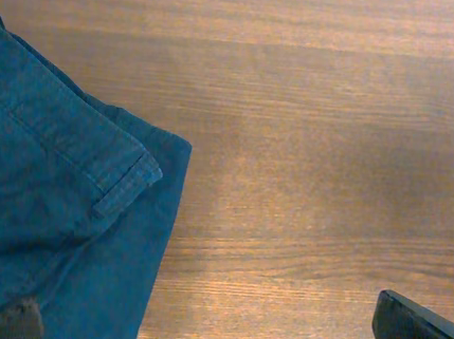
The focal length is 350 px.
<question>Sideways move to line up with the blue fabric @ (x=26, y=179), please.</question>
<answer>From here, 11.0 centimetres left.</answer>
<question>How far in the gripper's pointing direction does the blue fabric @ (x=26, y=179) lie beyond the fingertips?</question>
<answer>Roughly 11.6 centimetres.</answer>
